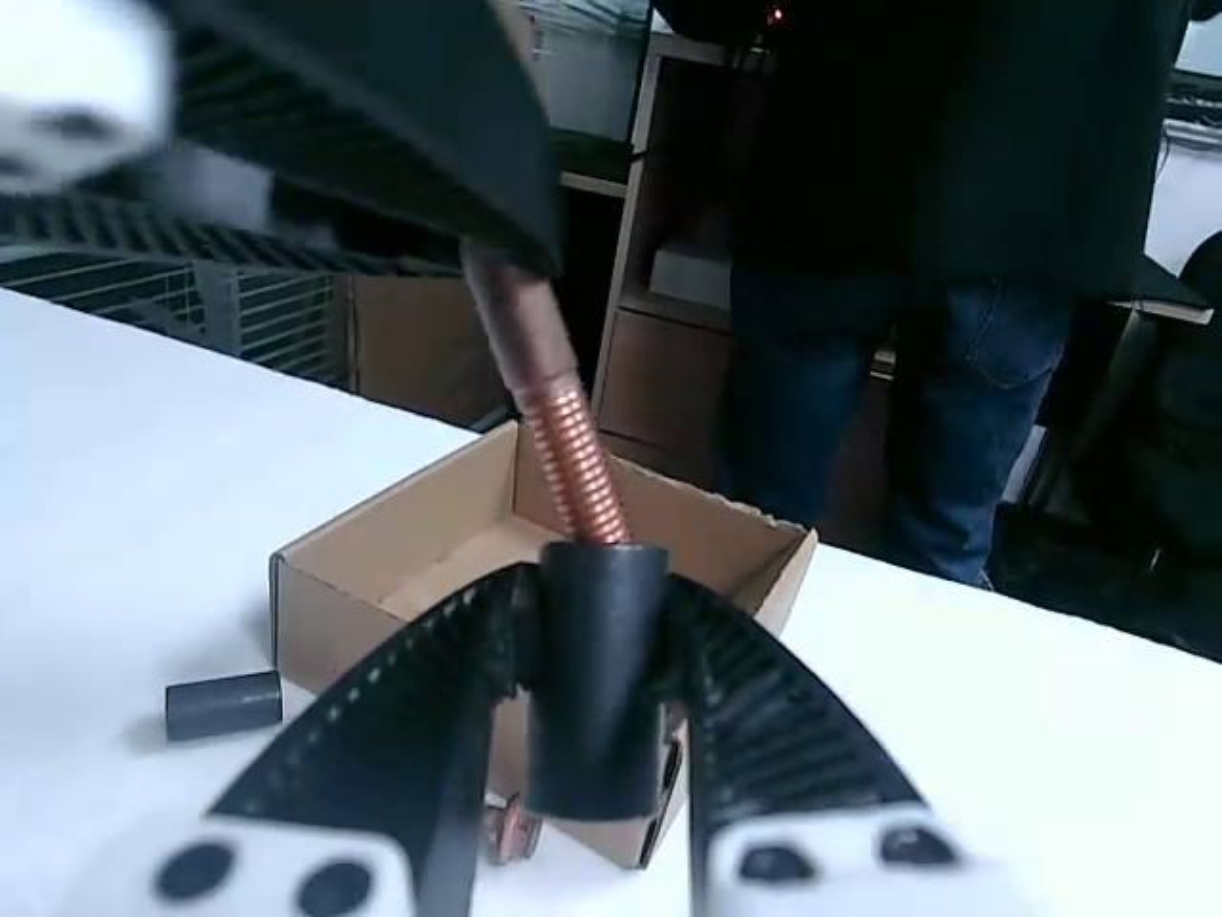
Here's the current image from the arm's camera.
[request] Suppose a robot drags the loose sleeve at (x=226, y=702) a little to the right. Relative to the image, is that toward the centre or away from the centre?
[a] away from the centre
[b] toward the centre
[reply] [b] toward the centre
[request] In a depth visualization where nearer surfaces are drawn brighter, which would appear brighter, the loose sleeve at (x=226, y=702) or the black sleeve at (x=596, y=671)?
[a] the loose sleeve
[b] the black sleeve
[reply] [b] the black sleeve
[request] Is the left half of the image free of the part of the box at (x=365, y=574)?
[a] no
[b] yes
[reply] [a] no
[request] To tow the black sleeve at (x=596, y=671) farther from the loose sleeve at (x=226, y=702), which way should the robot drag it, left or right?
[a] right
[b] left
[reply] [a] right
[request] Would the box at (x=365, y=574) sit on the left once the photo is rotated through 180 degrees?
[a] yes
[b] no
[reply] [b] no
